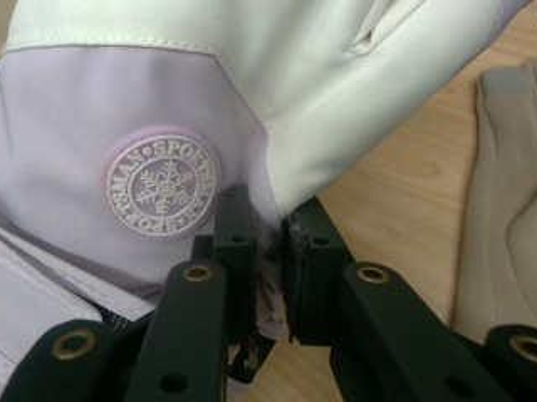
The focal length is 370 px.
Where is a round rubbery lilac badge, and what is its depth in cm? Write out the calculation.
Position in the image: (161, 185)
Opposite edges: (116, 214), (210, 156)
Apparent span = √((210 − 116)² + (214 − 156)²) = 110 px
Actual span ≈ 2.7 cm
Distance from the camera = focal length × actual span / apparent span = 370 × 2.7 / 110 = 9.1 cm
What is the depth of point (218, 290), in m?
0.065
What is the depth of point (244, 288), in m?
0.077
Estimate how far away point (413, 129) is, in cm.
23.2
